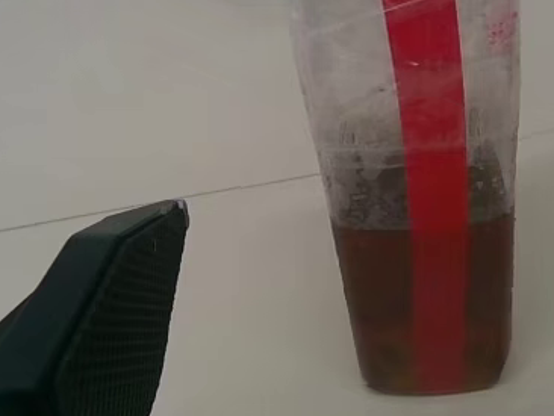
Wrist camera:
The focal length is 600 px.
How far into the scene is the bottle at pixel (413,91), counting from the camera? Give it in cm. Use a full sentence. Answer: Relative to the camera, the bottle at pixel (413,91) sits at a depth of 11.1 centimetres.
Distance between the bottle at pixel (413,91) and the drink at pixel (421,304) please
Give it in cm. Use a full sentence. Answer: The actual distance between the bottle at pixel (413,91) and the drink at pixel (421,304) is close to 5.6 centimetres.
Quick one: depth of the drink at pixel (421,304)? Give it in cm. Use a full sentence. Answer: The drink at pixel (421,304) appears at a camera distance of 14.2 centimetres.
If I'm looking through this camera, how far away is pixel (471,144)? Give it in cm. Tell me briefly. Answer: From the lens, pixel (471,144) is about 11.6 centimetres away.
Tell me if pixel (435,47) is nearer to the camera than 14 centimetres. Yes or no? Answer: Yes
Tell me the distance between the camera and pixel (430,404). Give it in cm. Tell me briefly. Answer: The depth of pixel (430,404) is 15.9 centimetres.
Distance of pixel (412,384) from the lens? Give it in cm. Use a full sentence. Answer: The estimated depth of pixel (412,384) from the camera is 15.9 centimetres.
What's the distance from my viewpoint to pixel (121,194)? Give it in cm. Use a full sentence. Answer: As far as I can tell, pixel (121,194) is 26.0 centimetres from the camera.
